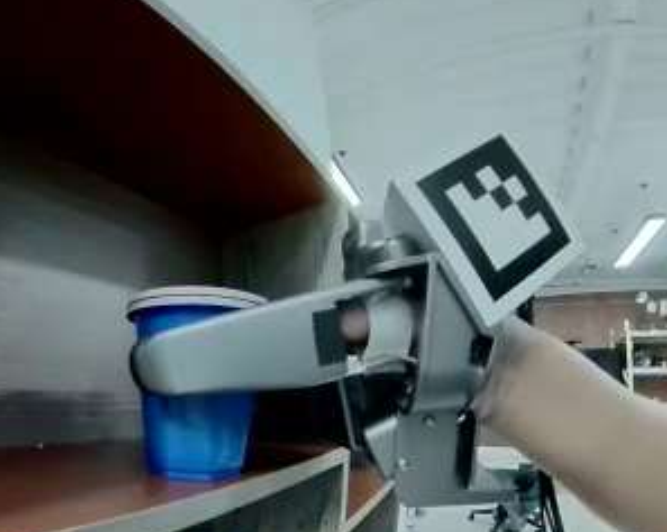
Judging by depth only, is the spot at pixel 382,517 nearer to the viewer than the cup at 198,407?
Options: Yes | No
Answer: No
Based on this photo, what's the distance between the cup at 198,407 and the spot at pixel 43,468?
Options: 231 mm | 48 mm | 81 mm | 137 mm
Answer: 81 mm
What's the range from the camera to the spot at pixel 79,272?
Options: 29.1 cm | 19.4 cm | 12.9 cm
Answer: 19.4 cm
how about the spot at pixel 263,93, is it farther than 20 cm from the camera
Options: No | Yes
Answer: Yes
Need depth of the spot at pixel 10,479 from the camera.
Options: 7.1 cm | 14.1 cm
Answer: 7.1 cm
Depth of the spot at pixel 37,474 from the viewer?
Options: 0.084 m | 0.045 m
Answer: 0.084 m
